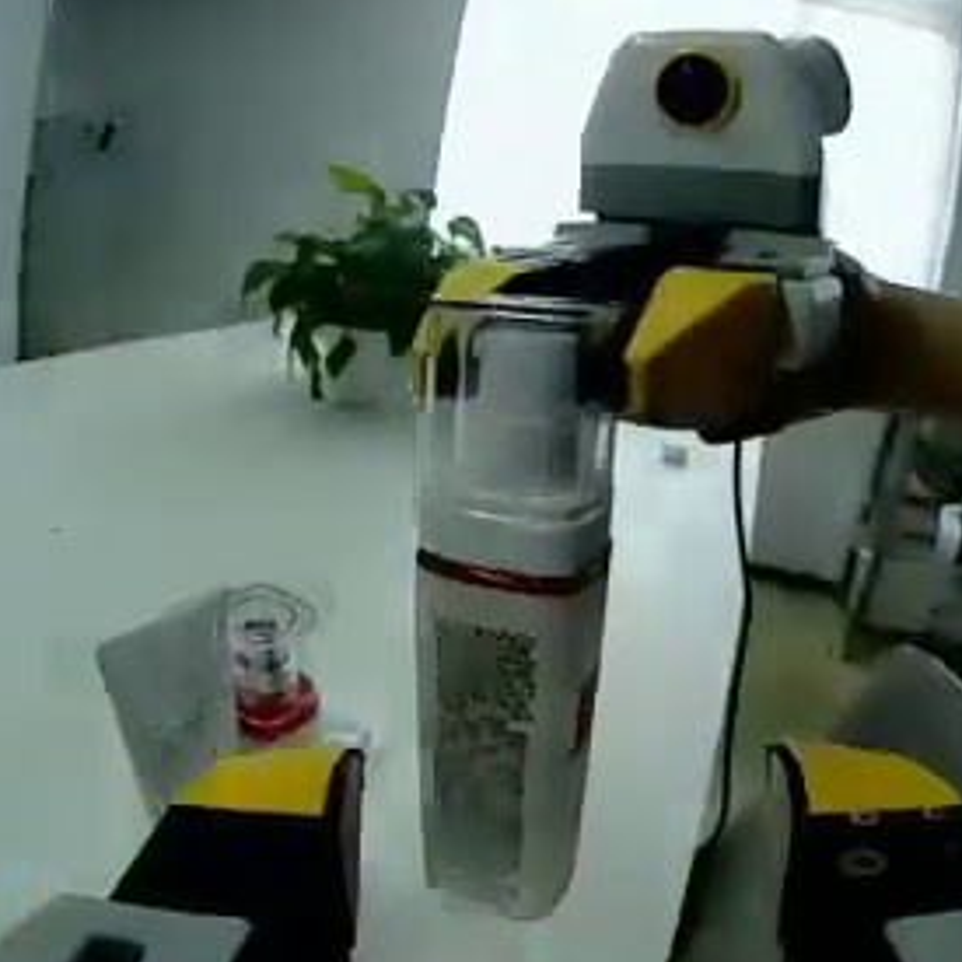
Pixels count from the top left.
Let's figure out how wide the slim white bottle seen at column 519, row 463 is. 3 centimeters
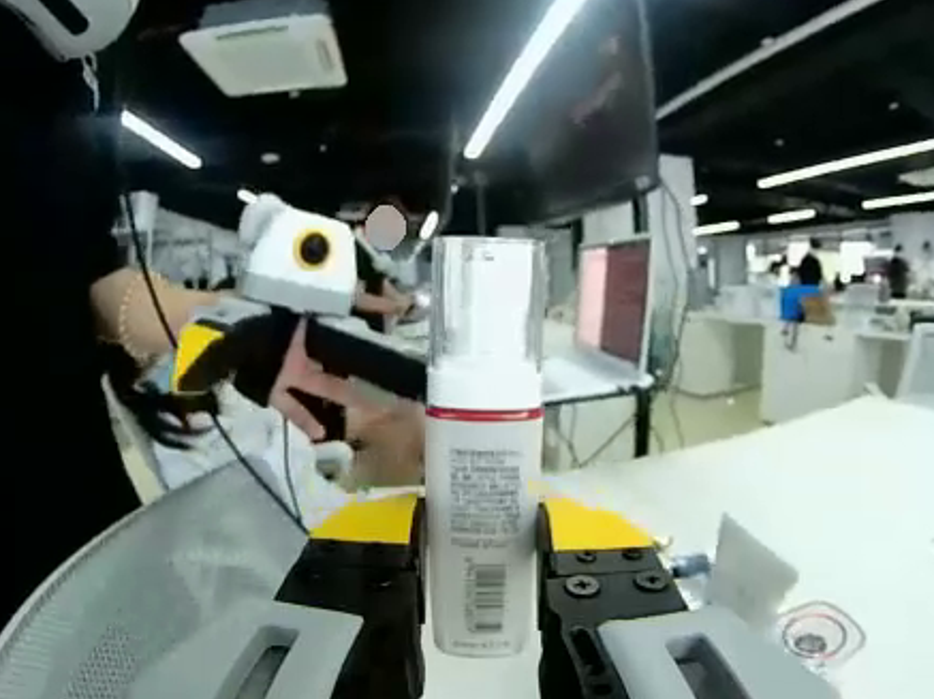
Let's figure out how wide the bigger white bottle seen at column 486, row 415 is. 3 centimeters
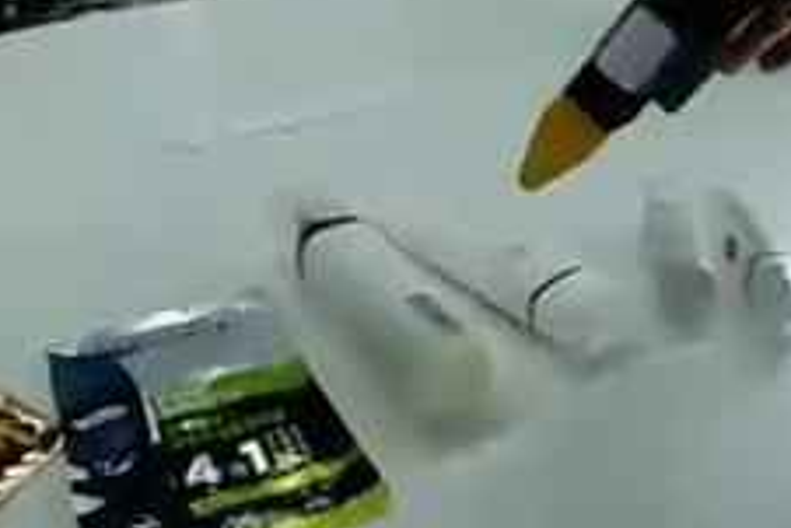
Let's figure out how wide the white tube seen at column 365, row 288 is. 4 centimeters
